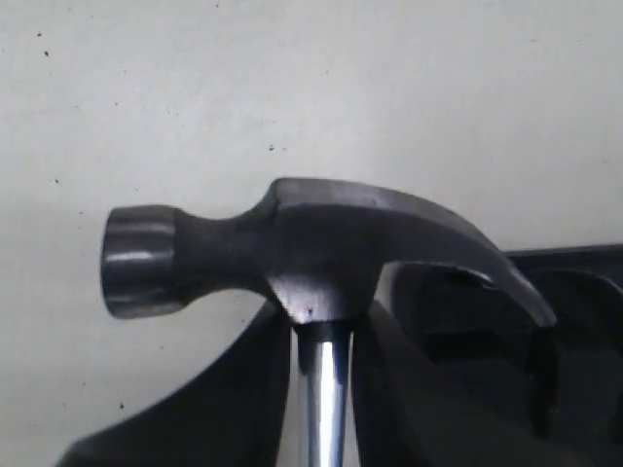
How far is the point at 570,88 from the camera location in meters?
0.232

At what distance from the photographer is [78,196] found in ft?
0.597

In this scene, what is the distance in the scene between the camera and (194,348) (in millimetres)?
199

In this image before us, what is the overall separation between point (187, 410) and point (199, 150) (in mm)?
138

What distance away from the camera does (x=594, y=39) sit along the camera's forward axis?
0.763ft

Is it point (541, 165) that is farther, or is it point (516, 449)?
point (541, 165)

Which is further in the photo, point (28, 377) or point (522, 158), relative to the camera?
point (522, 158)

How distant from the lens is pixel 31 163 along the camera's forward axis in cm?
17.7

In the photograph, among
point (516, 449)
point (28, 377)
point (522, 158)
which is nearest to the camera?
point (516, 449)

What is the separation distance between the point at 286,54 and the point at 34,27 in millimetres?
92

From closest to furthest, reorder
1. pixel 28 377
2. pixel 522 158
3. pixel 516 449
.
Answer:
pixel 516 449 → pixel 28 377 → pixel 522 158

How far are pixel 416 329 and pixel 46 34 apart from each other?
180 mm

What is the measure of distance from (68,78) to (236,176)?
7.0 centimetres

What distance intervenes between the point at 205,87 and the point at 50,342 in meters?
0.115

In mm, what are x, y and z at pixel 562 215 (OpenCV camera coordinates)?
(124, 1, 238)

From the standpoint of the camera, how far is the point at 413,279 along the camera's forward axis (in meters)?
0.203

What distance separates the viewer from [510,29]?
0.723ft

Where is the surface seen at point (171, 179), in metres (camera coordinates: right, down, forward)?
(-0.055, -0.014, 0.190)

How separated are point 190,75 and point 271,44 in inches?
1.37

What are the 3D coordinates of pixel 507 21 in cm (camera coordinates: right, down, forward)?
(9.0, -8.7, 22.0)

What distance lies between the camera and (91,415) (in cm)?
19.1

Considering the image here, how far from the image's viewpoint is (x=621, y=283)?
0.720ft

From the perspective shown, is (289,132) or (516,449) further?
(289,132)
